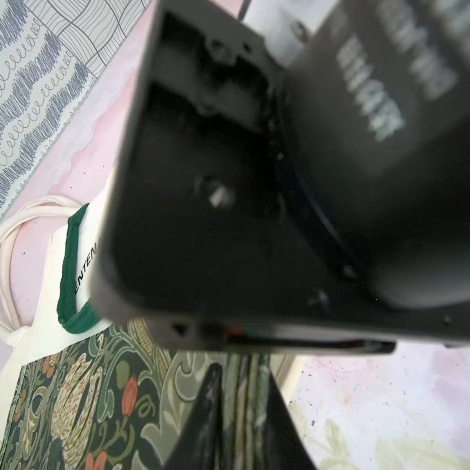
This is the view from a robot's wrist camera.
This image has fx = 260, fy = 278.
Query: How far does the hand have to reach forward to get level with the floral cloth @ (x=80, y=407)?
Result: Approximately 0.074m.
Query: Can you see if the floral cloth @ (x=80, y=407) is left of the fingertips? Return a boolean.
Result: true
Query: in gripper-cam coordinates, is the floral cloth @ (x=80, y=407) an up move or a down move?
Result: Down, in the image.
